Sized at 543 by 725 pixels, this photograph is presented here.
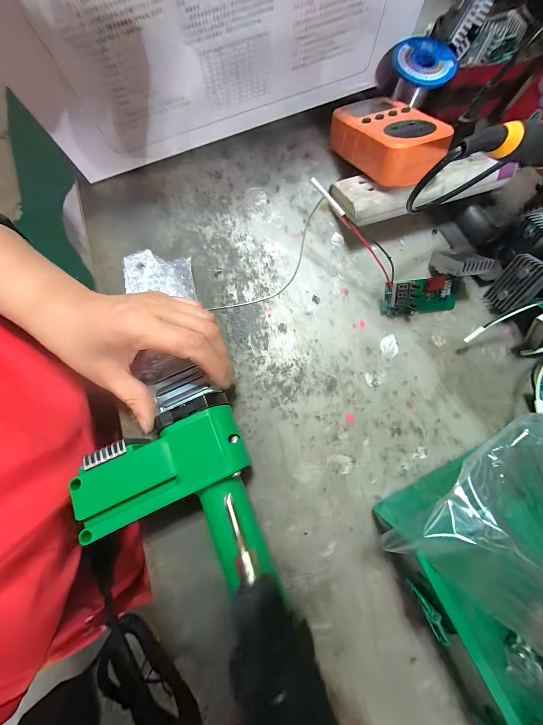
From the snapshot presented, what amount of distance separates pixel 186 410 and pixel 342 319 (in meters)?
0.172

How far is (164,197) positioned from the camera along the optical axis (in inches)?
10.90

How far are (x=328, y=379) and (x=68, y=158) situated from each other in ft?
1.126

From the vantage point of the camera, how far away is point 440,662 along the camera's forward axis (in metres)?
0.188

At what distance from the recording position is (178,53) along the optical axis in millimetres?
206

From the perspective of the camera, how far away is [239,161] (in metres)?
0.287

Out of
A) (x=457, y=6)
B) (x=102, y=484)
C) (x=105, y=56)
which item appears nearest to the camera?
(x=102, y=484)

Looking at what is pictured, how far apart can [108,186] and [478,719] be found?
554mm

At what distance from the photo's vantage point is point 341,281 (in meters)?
0.260

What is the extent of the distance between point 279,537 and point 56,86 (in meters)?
0.414

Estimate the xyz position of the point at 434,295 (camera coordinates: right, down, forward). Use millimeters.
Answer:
(163, -68, 246)

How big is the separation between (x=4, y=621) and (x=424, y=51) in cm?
57.3

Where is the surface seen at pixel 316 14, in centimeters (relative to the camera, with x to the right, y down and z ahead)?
(3.9, -30.2, 21.3)

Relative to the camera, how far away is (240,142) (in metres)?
0.287

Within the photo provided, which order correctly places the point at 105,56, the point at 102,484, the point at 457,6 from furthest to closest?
the point at 457,6
the point at 105,56
the point at 102,484

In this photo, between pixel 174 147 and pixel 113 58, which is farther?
pixel 174 147

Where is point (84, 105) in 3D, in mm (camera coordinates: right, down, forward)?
(-165, -226, 216)

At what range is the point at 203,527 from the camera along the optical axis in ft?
0.676

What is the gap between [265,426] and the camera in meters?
0.225

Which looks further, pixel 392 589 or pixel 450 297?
pixel 450 297

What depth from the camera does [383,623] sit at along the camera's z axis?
7.56 inches

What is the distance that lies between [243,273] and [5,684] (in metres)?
0.329

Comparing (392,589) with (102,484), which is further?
(392,589)
